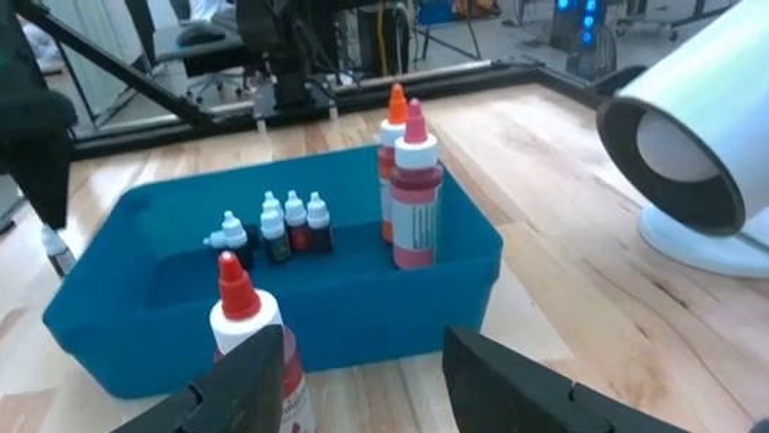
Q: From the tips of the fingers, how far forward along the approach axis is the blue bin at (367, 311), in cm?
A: Something like 13.1cm.
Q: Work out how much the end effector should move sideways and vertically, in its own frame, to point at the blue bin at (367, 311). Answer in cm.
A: Go 1.5cm right and 5.8cm down.
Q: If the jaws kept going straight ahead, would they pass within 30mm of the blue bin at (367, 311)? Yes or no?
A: No.
